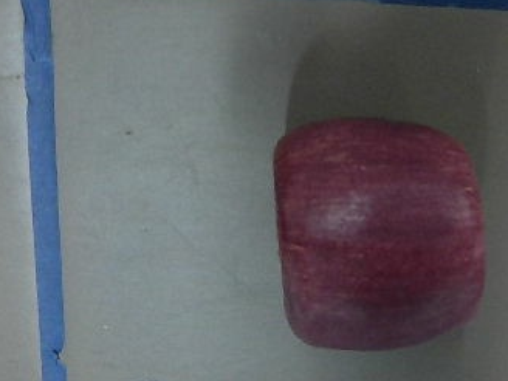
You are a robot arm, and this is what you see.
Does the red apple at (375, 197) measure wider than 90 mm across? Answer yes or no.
No.

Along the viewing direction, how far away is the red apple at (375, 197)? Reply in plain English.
The red apple at (375, 197) appears at a camera distance of 212 mm.

